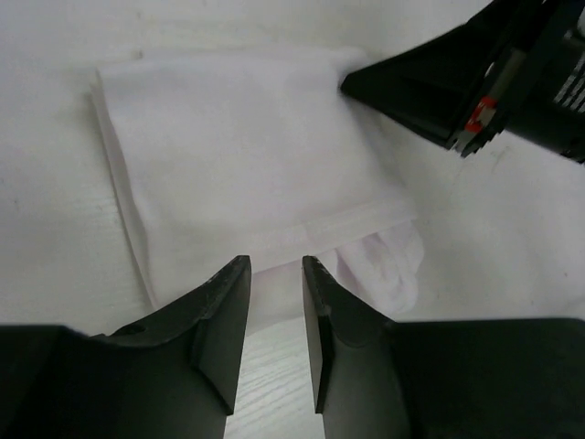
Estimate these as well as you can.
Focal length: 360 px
In this image, the depth of point <29, 62> is roughly 7 in.
Comparing point <147, 323> and point <452, 251>, the smaller distance from the camera belongs to point <147, 323>.
Point <308, 401> appears at a camera distance of 8 in.
The Euclidean distance from point <452, 251> to point <308, 401> measures 7 in.
The z-distance from the camera to point <178, 19> is 8 in.
Between point <178, 19> and point <29, 62>, the distance is 3 in.
The camera sees point <23, 311> at a depth of 6 in.
